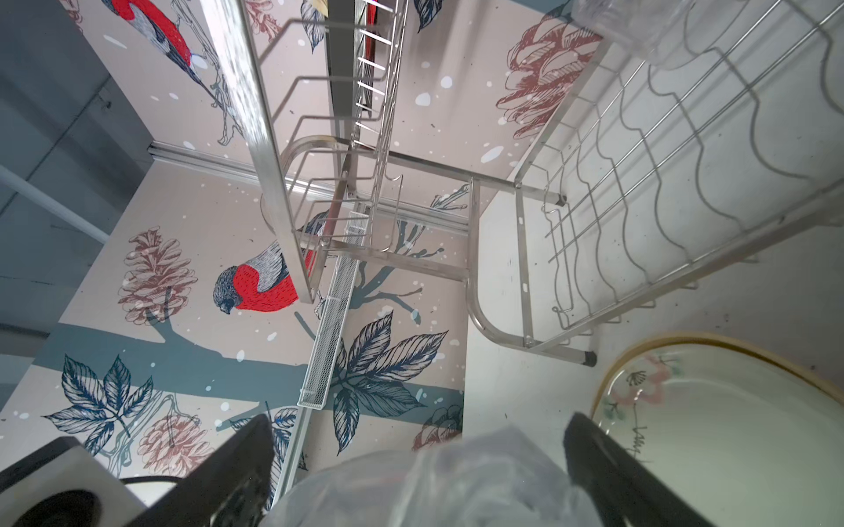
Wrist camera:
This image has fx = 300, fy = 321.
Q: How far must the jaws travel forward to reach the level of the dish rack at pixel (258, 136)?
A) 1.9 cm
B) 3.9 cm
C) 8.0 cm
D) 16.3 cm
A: C) 8.0 cm
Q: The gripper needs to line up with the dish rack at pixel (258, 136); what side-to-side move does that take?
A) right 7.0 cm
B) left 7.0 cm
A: B) left 7.0 cm
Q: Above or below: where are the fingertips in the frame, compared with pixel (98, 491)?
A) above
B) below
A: A) above
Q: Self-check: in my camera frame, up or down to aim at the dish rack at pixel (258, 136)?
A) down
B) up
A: B) up
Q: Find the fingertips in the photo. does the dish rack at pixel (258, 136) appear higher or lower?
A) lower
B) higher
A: B) higher
